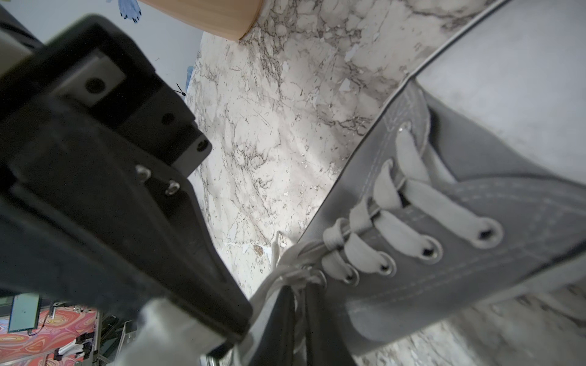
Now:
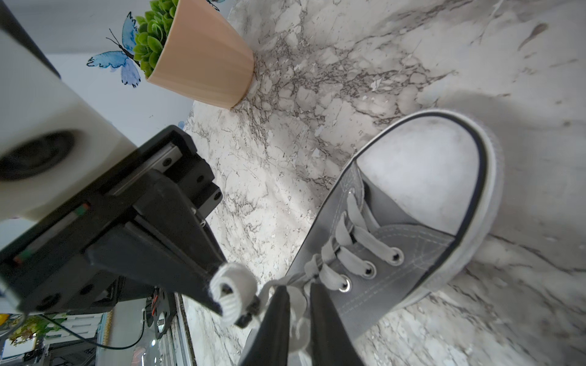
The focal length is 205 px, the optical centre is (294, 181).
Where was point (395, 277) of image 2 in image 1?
[476, 266]
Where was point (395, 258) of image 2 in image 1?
[483, 236]
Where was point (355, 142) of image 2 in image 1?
[407, 63]
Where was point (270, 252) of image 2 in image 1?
[281, 212]
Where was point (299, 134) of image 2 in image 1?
[323, 61]
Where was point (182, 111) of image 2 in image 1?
[191, 54]
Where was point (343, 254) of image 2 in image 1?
[385, 222]
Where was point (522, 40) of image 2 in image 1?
out of view
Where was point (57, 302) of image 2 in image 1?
moved
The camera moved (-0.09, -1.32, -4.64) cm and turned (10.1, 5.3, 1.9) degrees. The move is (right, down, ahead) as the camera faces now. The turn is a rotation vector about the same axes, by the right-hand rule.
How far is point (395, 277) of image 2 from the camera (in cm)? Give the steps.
In image 1: (476, 266)
Lens distortion: small, but non-square pixels can throw off triangulation
Depth by eye ≈ 11.2 cm
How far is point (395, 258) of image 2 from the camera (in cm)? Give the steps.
In image 1: (483, 236)
Lens distortion: small
Corrected for the turn = (483, 236) rotated by (-10.1, -5.3, -1.9) degrees = (463, 265)
Disparity in x = 463 - 395 = 68 px
Pixels from centre = 463 - 294 = 169 px
Depth = (focal length * move right - pixels from centre * move ahead) / disparity = (205 * (-0.09) - 169 * (-4.64)) / 68 = (-18.45 - (-784.16)) / 68 = 765.71 / 68 = 11.3 cm
